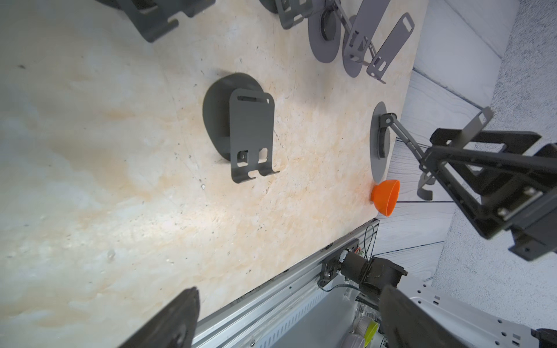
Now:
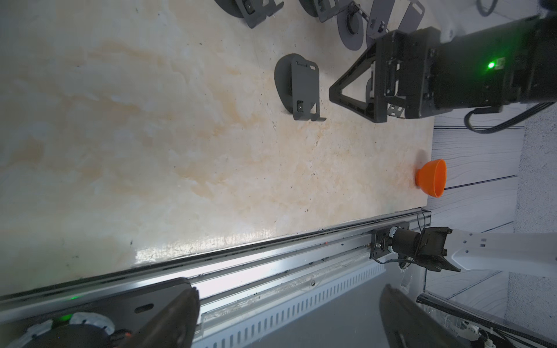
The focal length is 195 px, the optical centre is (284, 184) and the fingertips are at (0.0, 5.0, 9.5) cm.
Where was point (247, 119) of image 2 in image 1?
[151, 187]
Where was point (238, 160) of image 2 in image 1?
[137, 249]
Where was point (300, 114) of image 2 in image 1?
[241, 170]
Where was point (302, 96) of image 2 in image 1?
[246, 143]
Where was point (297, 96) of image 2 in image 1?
[238, 144]
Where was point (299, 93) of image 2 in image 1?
[242, 140]
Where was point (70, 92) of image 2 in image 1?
out of view
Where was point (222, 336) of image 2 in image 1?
out of view
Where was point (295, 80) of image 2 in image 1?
[235, 121]
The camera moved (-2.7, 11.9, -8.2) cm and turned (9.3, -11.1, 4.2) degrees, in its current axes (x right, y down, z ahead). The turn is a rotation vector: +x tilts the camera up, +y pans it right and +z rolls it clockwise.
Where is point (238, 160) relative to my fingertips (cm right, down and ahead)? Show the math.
Match in image 1: (137, 249)
Lens distortion: small
With the camera's turn undone = (137, 249) rotated by (-9.3, 11.1, -4.2) degrees = (187, 286)
Disparity in y = 286 - 160 = 126 px
Pixels from centre = 286 - 184 = 102 px
Depth = (focal length · move down - pixels from centre · move ahead) / disparity = (195 · 11.9 - 102 · (-8.2)) / 126 = (2320.5 - (-836.4)) / 126 = 3156.9 / 126 = 25.1 cm
Right of the camera ≈ -5.9 cm
Down from the camera ≈ -2.9 cm
From the fingertips = (right, down, depth) - fingertips = (-5.9, -2.9, 25.1) - (0.0, 5.0, 9.5) = (-5.9, -7.9, 15.6) cm
Would the fingertips close on that exact spot? no
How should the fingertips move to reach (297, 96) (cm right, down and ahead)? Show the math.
Match in image 1: (238, 144)
Lens distortion: small
With the camera's turn undone = (238, 144) rotated by (-9.3, 11.1, -4.2) degrees = (276, 179)
Disparity in y = 179 - 96 = 83 px
Pixels from centre = 179 - 184 = -5 px
Depth = (focal length · move down - pixels from centre · move ahead) / disparity = (195 · 11.9 - (-5) · (-8.2)) / 83 = (2320.5 - 41) / 83 = 2279.5 / 83 = 27.5 cm
Right of the camera ≈ 1.8 cm
Down from the camera ≈ -11.7 cm
From the fingertips = (right, down, depth) - fingertips = (1.8, -11.7, 27.5) - (0.0, 5.0, 9.5) = (1.8, -16.7, 18.0) cm
Would the fingertips close on that exact spot? no
